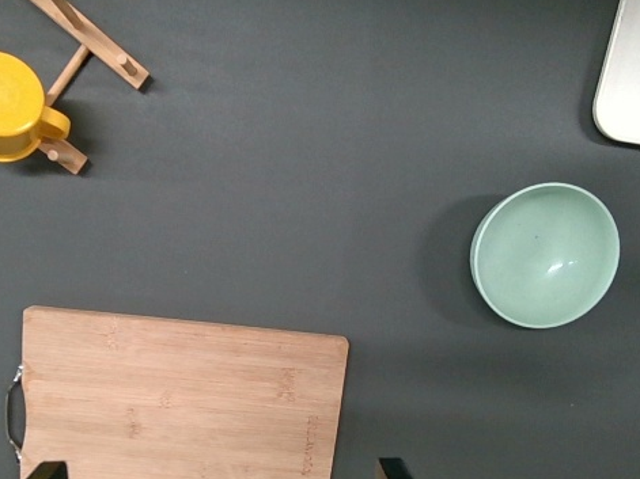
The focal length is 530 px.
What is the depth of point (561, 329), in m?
0.55
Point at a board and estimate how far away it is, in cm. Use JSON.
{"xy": [192, 430], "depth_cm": 55.3}
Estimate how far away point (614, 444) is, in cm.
57.3
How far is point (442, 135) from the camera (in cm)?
51.5
